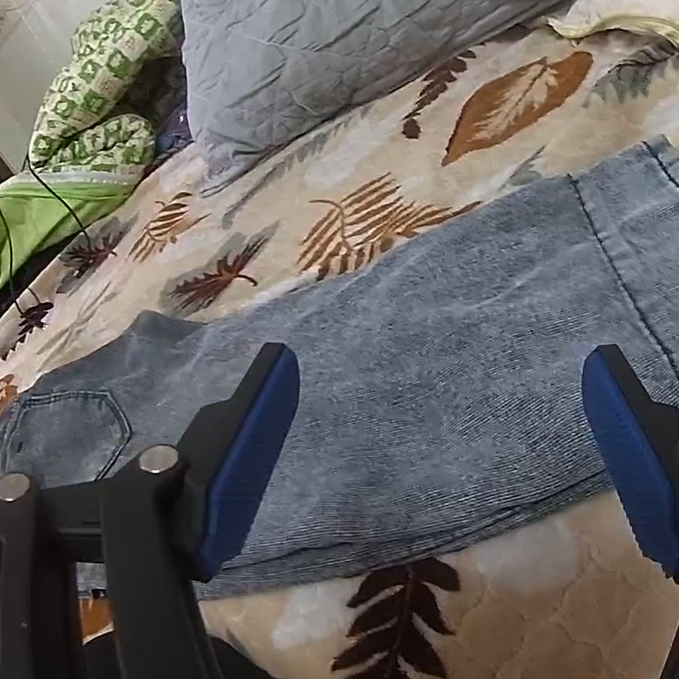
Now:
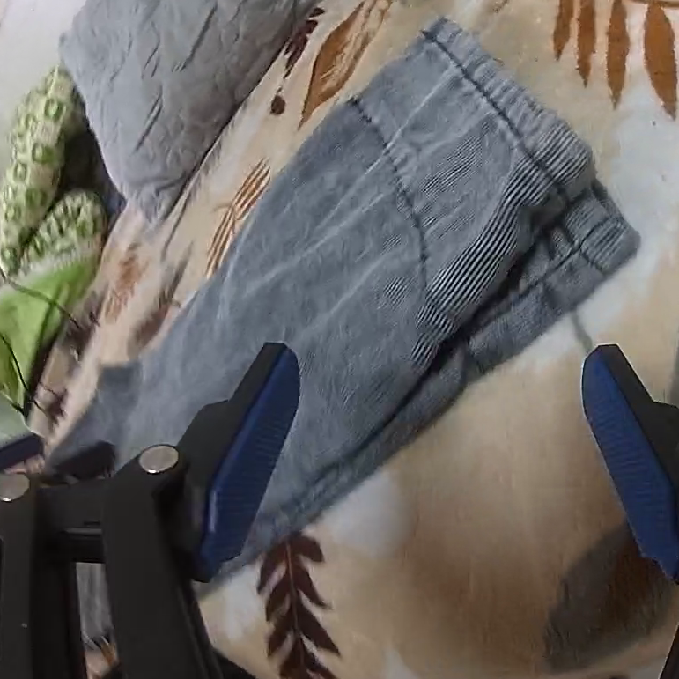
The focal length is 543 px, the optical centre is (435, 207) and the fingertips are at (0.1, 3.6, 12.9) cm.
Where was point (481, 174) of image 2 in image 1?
out of view
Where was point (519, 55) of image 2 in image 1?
out of view
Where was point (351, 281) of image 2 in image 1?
[571, 348]
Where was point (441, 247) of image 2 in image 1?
out of view
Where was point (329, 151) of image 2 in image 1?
[533, 216]
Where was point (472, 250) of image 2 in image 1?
out of view
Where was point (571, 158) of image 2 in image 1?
out of view
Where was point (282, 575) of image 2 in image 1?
[391, 595]
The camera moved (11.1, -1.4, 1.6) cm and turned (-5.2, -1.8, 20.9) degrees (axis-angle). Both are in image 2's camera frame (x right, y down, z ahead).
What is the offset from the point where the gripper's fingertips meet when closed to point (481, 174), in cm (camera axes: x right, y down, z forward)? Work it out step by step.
Same point in image 1: out of view, so can't triangulate
Depth by eye ≈ 19.5 cm
Right of the camera = (x − centre x) × depth / focal length = (481 − 435) × 19.5 / 543 = 1.7 cm
Down from the camera = (y − centre y) × depth / focal length = (174 − 207) × 19.5 / 543 = -1.2 cm
Offset = (right, down, depth) − fingertips = (1.7, -1.2, 19.5) − (0.1, 3.6, 12.9) = (1.6, -4.8, 6.6) cm
Between the fingers? no
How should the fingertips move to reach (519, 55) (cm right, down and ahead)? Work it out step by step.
Same point in image 1: out of view, so can't triangulate
Depth by eye ≈ 24.3 cm
Right of the camera ≈ 3.9 cm
Down from the camera ≈ -7.0 cm
Offset = (right, down, depth) − fingertips = (3.9, -7.0, 24.3) − (0.1, 3.6, 12.9) = (3.8, -10.6, 11.4) cm
Between the fingers? no
